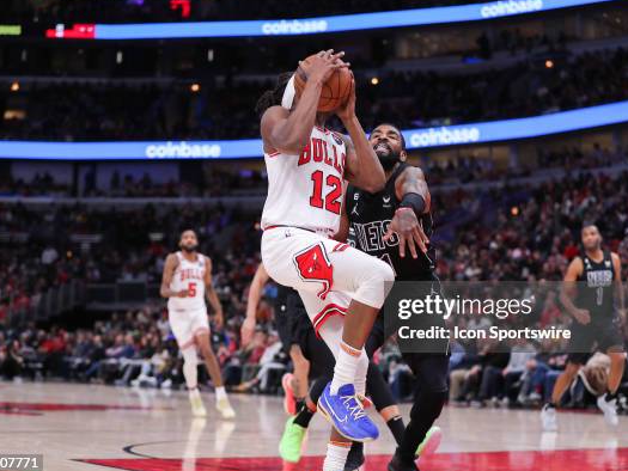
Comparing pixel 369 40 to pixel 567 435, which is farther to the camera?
pixel 369 40

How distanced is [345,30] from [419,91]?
410 cm

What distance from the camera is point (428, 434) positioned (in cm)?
673

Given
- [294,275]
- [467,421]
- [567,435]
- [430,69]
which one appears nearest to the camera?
[294,275]

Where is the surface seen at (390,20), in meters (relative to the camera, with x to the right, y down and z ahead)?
(3.13, -8.78, 40.89)

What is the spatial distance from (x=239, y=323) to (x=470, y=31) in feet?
80.6

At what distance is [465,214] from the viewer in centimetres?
3323

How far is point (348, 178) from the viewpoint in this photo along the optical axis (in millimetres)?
5562

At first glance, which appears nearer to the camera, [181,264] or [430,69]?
[181,264]

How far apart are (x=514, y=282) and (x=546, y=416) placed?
30.7ft

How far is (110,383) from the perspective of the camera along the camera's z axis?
25.2 m

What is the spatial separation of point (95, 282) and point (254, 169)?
38.1 ft

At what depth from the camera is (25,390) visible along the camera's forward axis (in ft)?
62.5

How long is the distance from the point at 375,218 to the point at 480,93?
110 feet

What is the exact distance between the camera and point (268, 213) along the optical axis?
17.2ft

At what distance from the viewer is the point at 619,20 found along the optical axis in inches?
1472

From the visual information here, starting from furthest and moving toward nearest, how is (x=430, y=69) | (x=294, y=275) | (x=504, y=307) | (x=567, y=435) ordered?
(x=430, y=69) → (x=504, y=307) → (x=567, y=435) → (x=294, y=275)

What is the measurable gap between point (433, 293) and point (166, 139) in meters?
37.5

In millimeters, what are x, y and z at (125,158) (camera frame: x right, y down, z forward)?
(-8082, -3299, 42815)

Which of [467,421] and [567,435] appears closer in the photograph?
[567,435]

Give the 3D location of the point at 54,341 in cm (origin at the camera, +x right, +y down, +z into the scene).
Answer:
(-738, 301, 2847)

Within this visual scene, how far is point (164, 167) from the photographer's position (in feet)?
151

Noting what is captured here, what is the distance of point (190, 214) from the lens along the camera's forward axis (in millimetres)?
41584
